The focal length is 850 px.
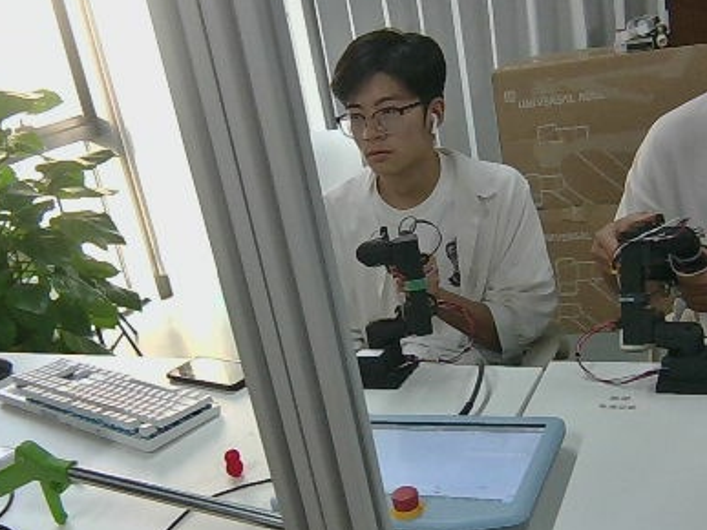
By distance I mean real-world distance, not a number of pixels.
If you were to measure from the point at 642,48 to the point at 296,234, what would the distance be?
257.5 cm

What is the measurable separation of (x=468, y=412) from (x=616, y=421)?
0.625ft

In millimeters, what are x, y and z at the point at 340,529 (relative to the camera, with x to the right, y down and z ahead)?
(-8, 156, 500)

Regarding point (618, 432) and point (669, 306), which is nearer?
point (618, 432)

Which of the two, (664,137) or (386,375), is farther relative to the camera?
(664,137)

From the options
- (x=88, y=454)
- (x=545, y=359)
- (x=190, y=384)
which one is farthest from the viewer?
(x=545, y=359)

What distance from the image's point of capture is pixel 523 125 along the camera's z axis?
2.875 metres

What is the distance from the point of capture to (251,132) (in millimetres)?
434

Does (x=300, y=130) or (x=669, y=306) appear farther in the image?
(x=669, y=306)

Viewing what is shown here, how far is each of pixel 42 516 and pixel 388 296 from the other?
68.1 cm

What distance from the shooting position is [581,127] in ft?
9.216

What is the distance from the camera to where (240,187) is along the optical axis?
0.446 meters

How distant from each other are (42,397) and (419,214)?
705 mm

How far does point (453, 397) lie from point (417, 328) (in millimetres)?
118

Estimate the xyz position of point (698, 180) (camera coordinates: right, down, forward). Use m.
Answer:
(0.566, -0.140, 1.362)

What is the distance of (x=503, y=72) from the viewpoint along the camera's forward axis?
2.840 m

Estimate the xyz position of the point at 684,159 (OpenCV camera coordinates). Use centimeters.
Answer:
(54.6, -17.4, 137.5)

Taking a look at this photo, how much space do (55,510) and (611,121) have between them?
2.254m

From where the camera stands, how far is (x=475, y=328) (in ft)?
4.787

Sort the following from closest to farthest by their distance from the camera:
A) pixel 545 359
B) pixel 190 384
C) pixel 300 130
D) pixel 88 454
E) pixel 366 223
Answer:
pixel 300 130 → pixel 88 454 → pixel 190 384 → pixel 545 359 → pixel 366 223

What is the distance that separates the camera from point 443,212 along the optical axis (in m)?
1.553

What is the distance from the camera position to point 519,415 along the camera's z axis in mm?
1075

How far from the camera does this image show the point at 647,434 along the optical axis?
38.30 inches
